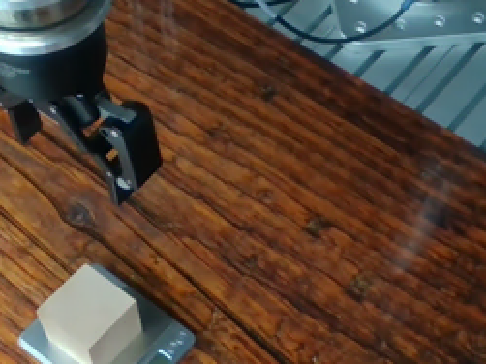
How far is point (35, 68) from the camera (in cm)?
50.8
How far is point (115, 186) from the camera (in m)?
0.608
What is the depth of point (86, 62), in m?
0.523
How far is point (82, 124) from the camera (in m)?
0.568
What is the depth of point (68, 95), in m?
0.547
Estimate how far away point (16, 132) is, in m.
0.646
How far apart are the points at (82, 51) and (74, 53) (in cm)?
0.6
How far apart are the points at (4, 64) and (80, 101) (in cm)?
5.2
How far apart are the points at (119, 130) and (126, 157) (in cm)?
2.3
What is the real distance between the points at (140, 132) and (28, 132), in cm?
13.9
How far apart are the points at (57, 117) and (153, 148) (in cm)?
6.3
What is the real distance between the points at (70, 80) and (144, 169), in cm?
8.2
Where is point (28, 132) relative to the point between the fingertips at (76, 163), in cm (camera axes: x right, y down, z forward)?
-3.7, -2.3, 0.8
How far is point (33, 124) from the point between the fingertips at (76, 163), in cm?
4.5
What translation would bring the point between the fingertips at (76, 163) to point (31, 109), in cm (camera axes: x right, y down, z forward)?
-3.1, -3.9, -0.4
